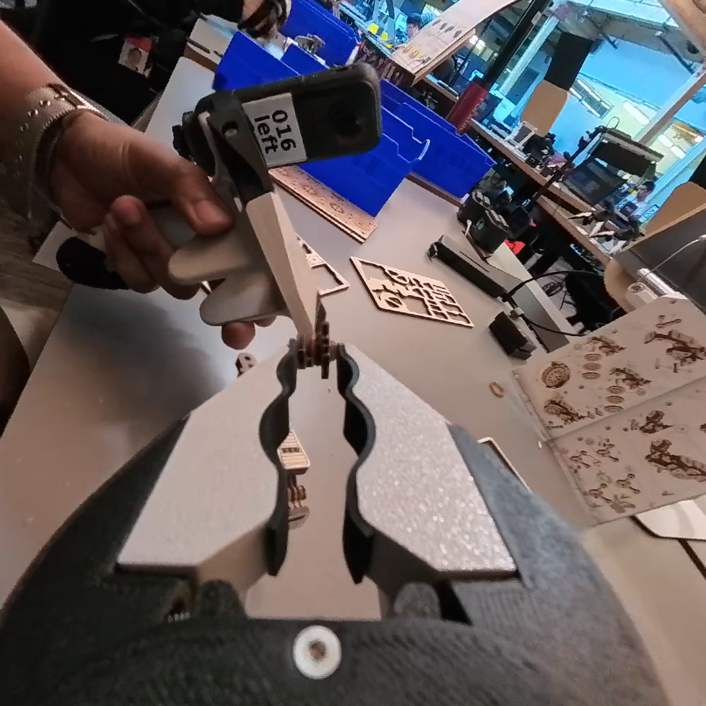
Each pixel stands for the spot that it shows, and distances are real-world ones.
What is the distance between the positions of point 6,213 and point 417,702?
64.27 inches

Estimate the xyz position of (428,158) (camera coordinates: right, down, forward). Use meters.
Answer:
(0.164, -0.444, 0.971)

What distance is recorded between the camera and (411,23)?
504.1 centimetres

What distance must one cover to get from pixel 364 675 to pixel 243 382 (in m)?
0.07

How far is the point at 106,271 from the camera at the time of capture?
0.21m

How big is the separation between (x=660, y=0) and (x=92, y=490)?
753.9cm

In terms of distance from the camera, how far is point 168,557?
2.35 inches

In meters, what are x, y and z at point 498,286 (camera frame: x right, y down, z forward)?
(0.221, -0.100, 0.653)

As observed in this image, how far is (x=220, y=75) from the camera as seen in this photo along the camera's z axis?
1.770 ft

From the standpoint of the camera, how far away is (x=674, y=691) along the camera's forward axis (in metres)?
0.27

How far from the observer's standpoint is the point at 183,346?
252 mm

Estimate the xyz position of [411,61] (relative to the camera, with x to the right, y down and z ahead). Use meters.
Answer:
(0.160, -0.854, 1.260)

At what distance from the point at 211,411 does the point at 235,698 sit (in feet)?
0.20

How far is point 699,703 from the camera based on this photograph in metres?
0.28

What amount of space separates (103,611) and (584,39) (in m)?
3.25

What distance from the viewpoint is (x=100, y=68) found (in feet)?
3.06

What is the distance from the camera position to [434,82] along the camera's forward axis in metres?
4.10
